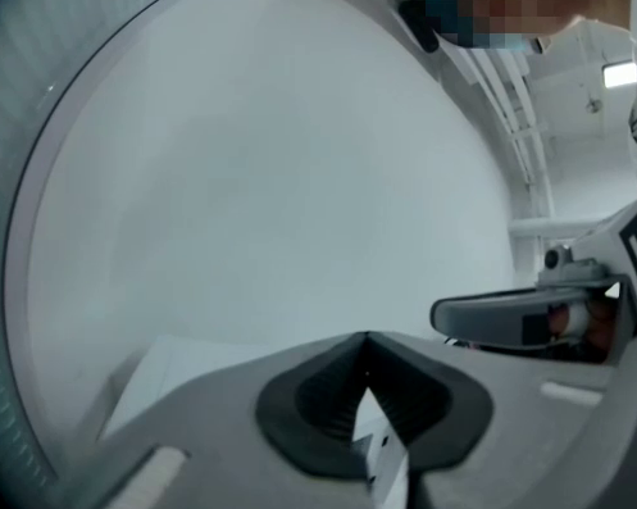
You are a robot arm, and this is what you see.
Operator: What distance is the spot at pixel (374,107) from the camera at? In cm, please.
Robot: Around 66.7 cm
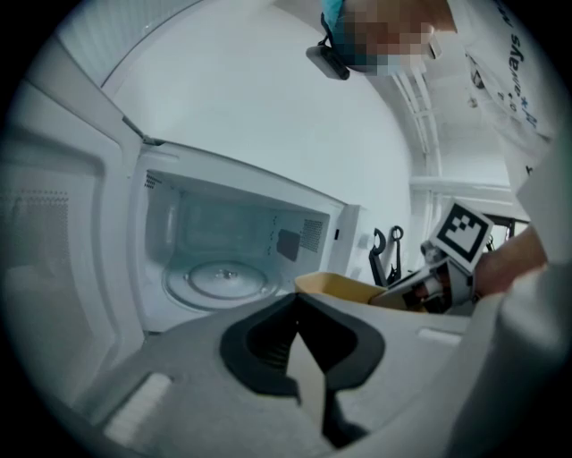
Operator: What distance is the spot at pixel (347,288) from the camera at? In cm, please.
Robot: Around 20.5 cm
